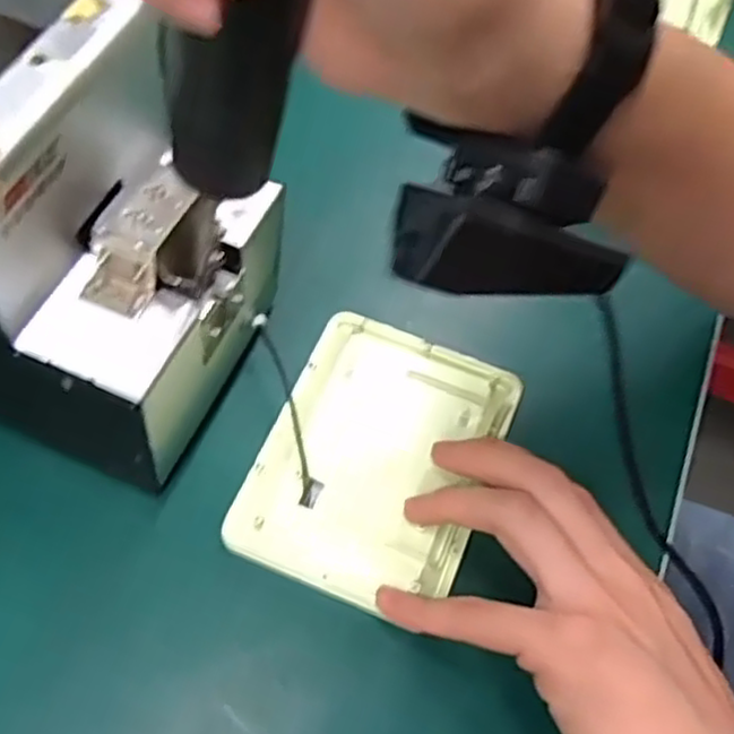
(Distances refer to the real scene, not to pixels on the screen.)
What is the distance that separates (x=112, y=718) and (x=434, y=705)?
130 millimetres

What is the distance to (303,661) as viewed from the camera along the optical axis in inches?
11.99

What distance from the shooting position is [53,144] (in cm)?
26.2

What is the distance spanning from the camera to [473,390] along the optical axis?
1.227 ft

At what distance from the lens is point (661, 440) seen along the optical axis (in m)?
0.376

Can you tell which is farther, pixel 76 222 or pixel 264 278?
pixel 264 278

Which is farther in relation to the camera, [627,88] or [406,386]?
[406,386]

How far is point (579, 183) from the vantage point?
0.758 ft

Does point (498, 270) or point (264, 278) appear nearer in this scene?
point (498, 270)

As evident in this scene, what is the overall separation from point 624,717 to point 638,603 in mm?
47

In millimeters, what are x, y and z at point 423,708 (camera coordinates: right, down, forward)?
(22, 138, 300)

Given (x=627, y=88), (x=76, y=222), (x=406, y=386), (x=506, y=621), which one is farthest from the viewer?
(x=406, y=386)

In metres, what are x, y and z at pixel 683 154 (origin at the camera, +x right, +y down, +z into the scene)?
(0.098, -0.065, 0.266)

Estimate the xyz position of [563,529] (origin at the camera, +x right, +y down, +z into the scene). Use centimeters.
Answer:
(7.2, 6.2, 29.1)

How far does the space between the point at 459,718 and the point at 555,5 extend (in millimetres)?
246

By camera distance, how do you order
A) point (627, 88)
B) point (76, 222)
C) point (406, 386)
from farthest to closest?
point (406, 386) > point (76, 222) > point (627, 88)

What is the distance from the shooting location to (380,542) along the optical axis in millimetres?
322

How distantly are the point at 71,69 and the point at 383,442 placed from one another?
191mm

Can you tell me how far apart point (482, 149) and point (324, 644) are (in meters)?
0.198

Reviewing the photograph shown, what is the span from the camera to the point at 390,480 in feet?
1.115

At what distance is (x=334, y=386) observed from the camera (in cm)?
36.2

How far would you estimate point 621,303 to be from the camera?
1.257 ft

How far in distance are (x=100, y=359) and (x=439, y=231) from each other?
0.135m
